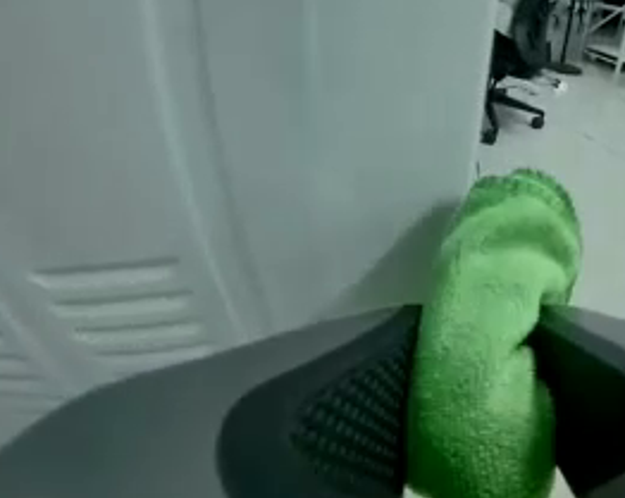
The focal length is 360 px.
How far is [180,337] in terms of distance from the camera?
132 mm

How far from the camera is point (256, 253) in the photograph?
0.11 meters

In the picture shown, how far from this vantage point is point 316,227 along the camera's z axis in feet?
0.35

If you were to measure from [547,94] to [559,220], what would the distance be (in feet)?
7.98

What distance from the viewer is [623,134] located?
1355mm

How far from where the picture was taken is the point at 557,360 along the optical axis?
0.244 ft

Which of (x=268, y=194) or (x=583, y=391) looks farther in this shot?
(x=268, y=194)

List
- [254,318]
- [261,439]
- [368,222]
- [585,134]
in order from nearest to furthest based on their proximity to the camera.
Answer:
[261,439] → [368,222] → [254,318] → [585,134]

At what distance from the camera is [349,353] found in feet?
0.27

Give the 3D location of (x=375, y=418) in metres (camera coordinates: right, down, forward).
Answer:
(0.013, 0.042, 0.091)

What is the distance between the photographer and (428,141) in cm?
9.2

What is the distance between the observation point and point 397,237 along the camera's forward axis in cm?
11.5

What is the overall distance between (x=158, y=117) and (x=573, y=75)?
317.9cm

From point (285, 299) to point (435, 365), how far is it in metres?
0.06

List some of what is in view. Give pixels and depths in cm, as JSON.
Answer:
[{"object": "folded green cloth", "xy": [483, 341], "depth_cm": 8.0}]

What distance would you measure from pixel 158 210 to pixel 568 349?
10.3 centimetres

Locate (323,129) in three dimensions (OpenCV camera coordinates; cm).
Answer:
(0.2, -2.8, 8.7)

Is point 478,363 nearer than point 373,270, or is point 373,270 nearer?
point 478,363
